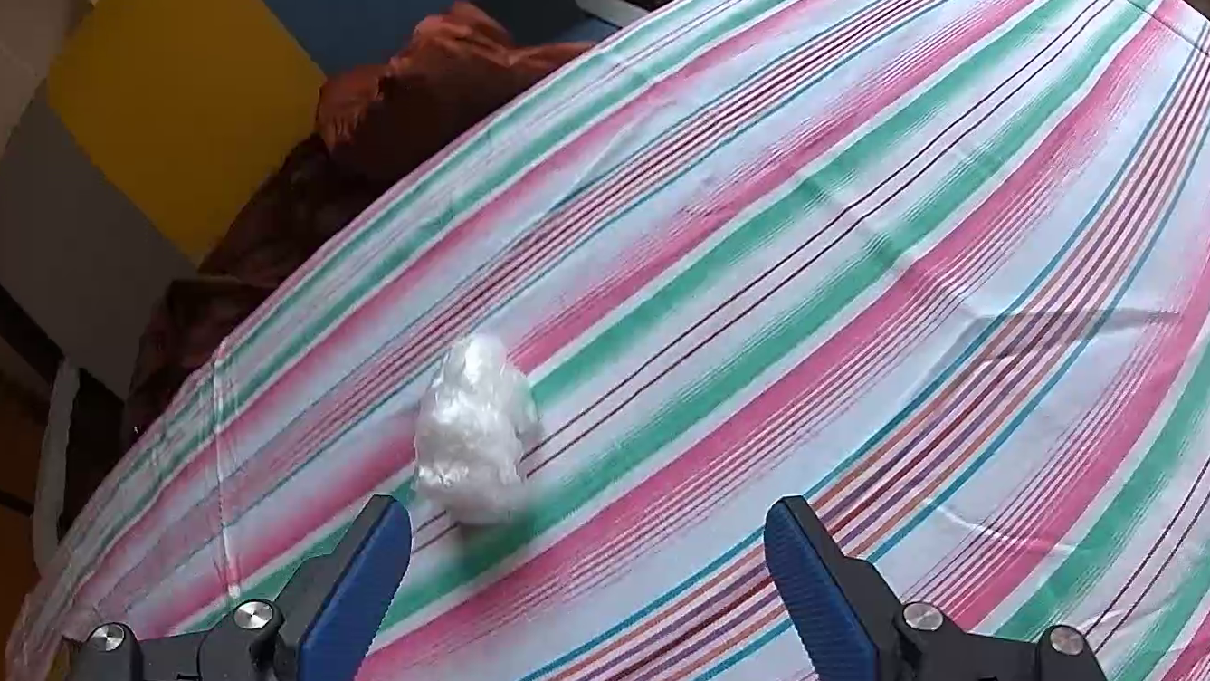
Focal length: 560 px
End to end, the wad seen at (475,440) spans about 3 in.
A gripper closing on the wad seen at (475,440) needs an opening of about 2 in.
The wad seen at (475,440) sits 8 in from the camera.
